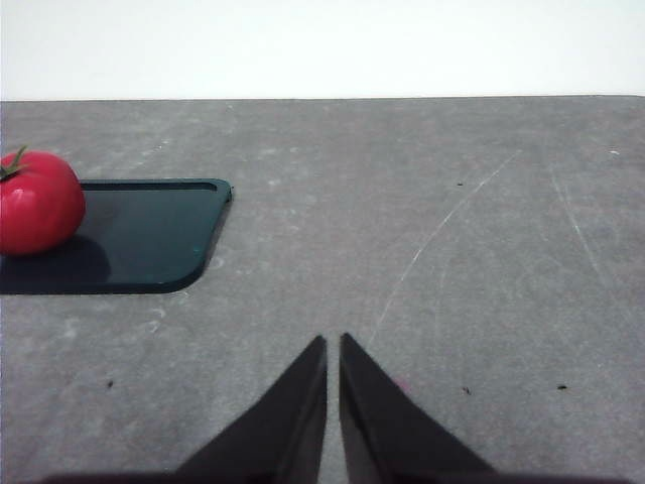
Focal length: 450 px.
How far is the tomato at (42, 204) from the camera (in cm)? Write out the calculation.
Physical span ~ 7.5 cm
Endpoints: (42, 151), (42, 250)
Span in pixels = 250 - 151 = 99 px
Distance = focal length * physical span / span in pixels = 450 * 7.5 / 99 = 34.1 cm
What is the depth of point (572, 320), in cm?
29.2
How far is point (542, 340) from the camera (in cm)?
27.8
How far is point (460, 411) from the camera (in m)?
0.236
